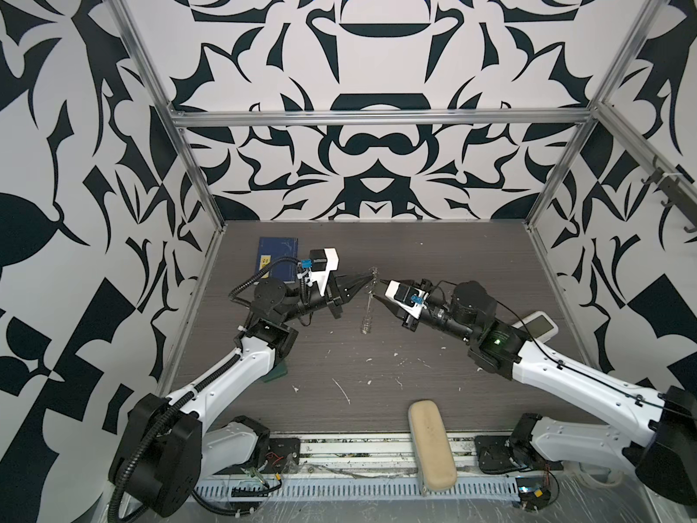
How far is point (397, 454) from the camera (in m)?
0.768
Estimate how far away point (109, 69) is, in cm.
76.4
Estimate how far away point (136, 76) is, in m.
0.829
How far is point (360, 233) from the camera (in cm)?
126.2
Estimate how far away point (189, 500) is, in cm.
69.7
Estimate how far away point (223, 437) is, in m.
0.564
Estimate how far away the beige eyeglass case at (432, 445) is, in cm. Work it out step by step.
Real size ≈ 8.1 cm
Endpoints: (414, 448), (449, 442)
Size in the image = √((449 − 414)² + (448 − 442)²) = 36 px
Focal length ≈ 330 px
Distance from the camera = focal length × real size / size in the image = 330 × 8.1 / 36 = 74.2 cm
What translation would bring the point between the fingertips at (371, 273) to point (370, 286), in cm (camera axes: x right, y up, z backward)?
-0.3, -2.6, -0.3
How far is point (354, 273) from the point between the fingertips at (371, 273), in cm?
3.7
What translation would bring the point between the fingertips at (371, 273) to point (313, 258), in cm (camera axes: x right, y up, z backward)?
-10.3, 3.2, 9.8
